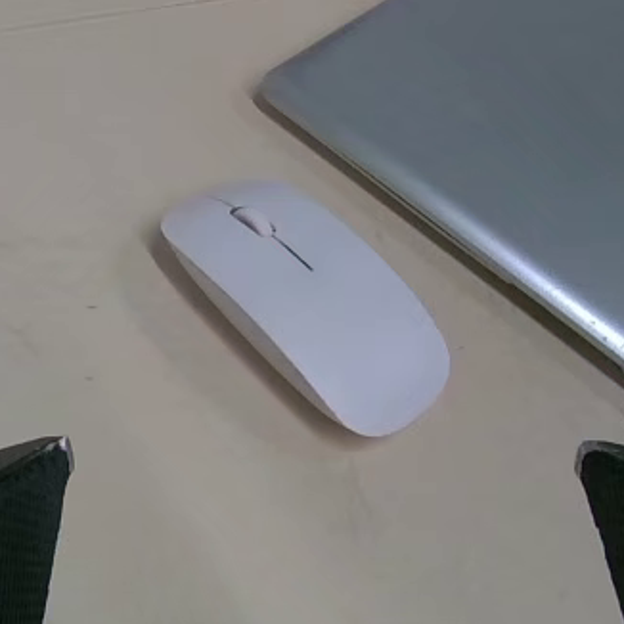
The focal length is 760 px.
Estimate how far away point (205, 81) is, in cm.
31.5
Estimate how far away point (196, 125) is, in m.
0.298
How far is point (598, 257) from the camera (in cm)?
28.4
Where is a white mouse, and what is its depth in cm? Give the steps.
Pixel: (293, 276)
Opposite edges: (209, 194), (423, 408)
Apparent span = √((423 − 209)² + (408 − 194)²) = 303 px
Physical span ≈ 10.3 cm
Depth = focal length × physical span ÷ apparent span = 760 × 10.3 ÷ 303 = 25.8 cm
